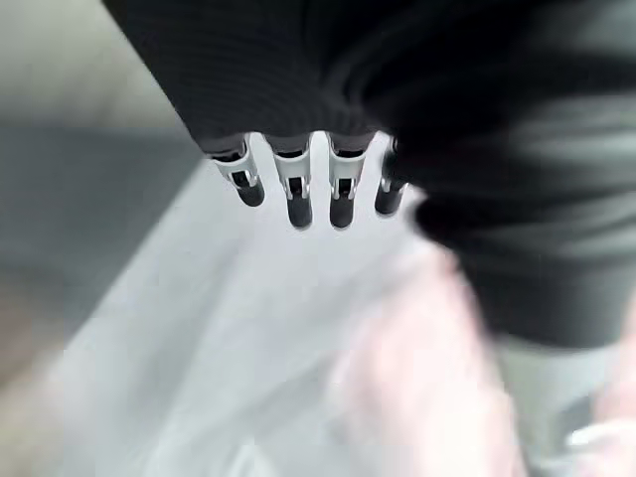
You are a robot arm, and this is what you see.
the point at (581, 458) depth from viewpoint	188 millimeters
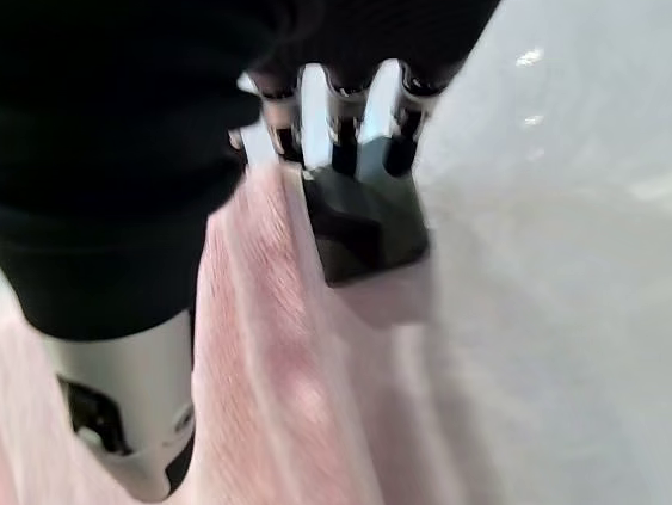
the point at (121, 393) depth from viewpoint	70 millimeters
